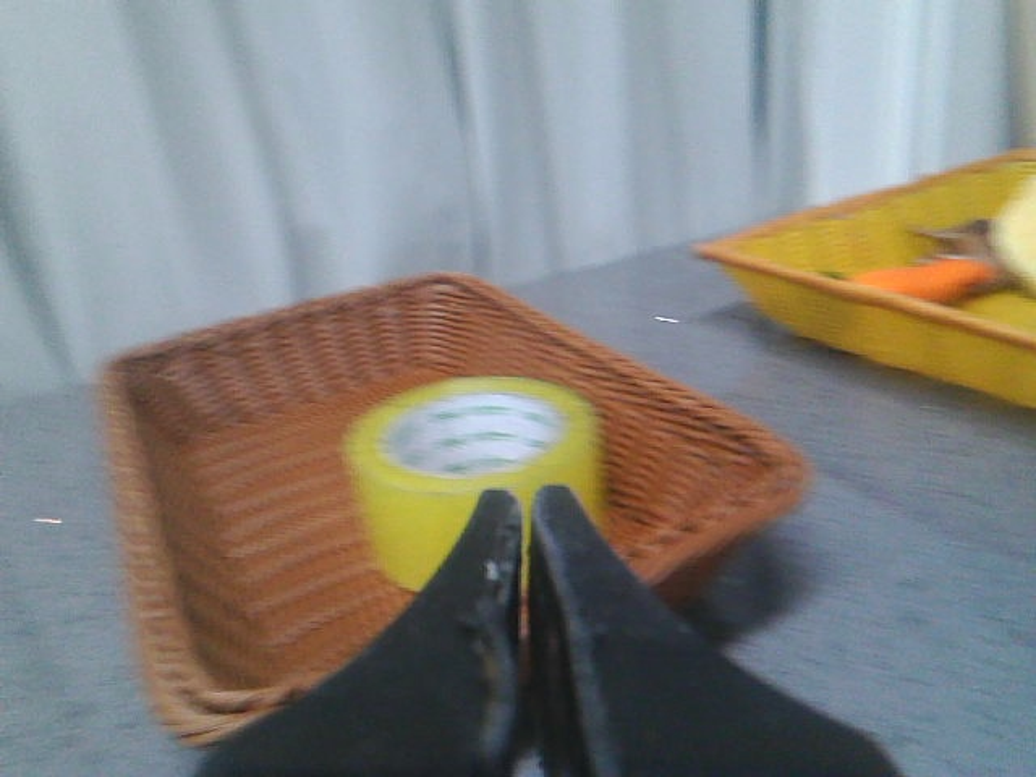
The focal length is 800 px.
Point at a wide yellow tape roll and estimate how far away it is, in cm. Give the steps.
Pixel: (447, 441)
Endpoints: (361, 508), (597, 423)
Size in the image = √((597 − 361)² + (508 − 423)²) = 251 px
Real size ≈ 10.7 cm
Depth = focal length × real size / size in the image = 800 × 10.7 / 251 = 34.1 cm
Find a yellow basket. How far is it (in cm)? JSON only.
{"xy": [976, 343], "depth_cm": 42.4}
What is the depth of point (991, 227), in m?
0.63
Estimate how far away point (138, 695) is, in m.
0.31
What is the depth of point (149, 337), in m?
0.62
